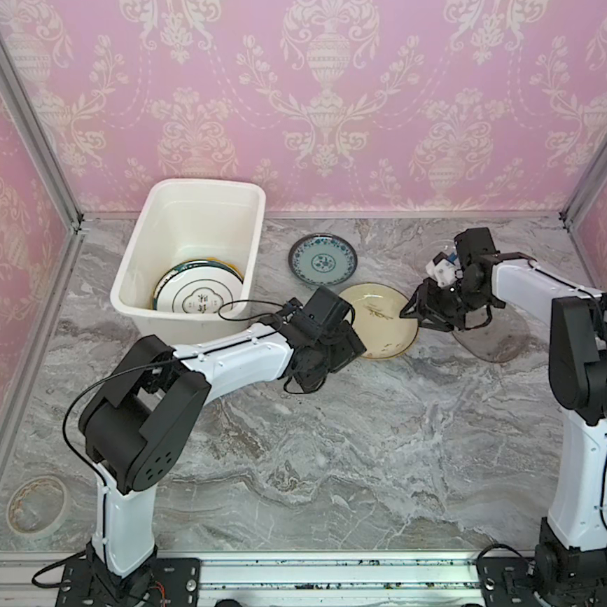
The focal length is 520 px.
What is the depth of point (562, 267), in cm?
114.4
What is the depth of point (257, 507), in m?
0.830
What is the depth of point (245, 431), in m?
0.906
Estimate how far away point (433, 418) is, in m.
0.919
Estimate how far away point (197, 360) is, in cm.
54.7
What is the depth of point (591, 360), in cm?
57.2
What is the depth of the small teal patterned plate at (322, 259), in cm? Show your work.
Edge pixels: (288, 259), (357, 259)
Physical span ≈ 15.1 cm
Span in the image = 357 - 288 = 69 px
Depth = focal length · physical span / span in the image = 520 · 15.1 / 69 = 113.8 cm
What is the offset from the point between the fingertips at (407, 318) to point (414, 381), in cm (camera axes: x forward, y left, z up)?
-5.2, -0.1, -11.2
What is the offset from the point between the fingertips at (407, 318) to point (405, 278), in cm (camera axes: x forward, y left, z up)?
10.0, -1.5, 7.6
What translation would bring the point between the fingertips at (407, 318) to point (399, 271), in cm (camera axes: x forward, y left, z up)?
10.8, -0.5, 9.1
